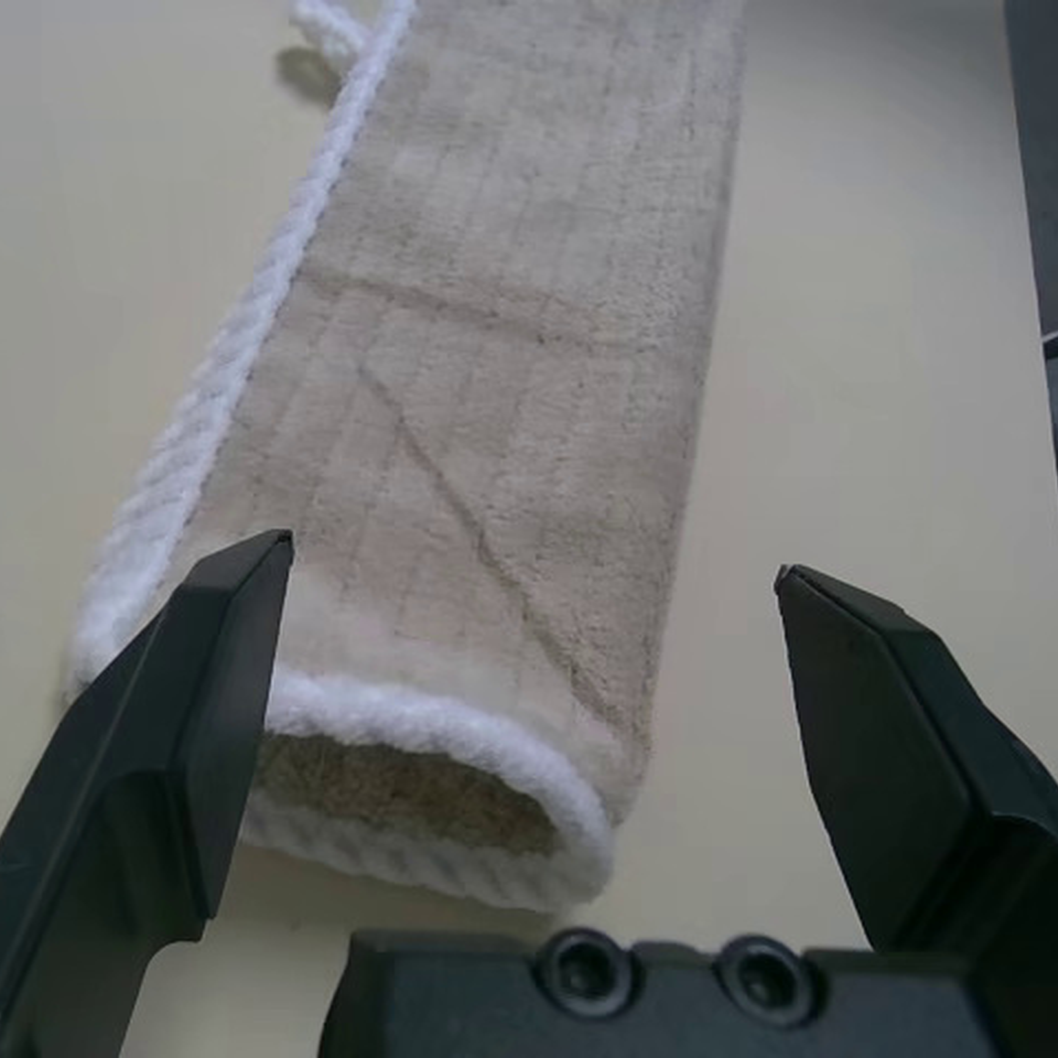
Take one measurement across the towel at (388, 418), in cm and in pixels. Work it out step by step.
True size: about 11.5 cm
Endpoints: (191, 389), (688, 463)
Size in pixels = sqrt((688 - 191)^2 + (463 - 389)^2) = 502 px
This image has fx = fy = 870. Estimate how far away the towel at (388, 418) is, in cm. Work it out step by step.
Depth = focal length * true size / size in pixels = 870 * 11.5 / 502 = 19.9 cm
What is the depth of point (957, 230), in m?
0.25
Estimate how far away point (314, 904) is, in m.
0.17
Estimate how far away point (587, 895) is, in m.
0.16
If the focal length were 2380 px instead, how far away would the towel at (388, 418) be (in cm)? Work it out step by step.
Depth = focal length * true size / size in pixels = 2380 * 11.5 / 502 = 54.5 cm
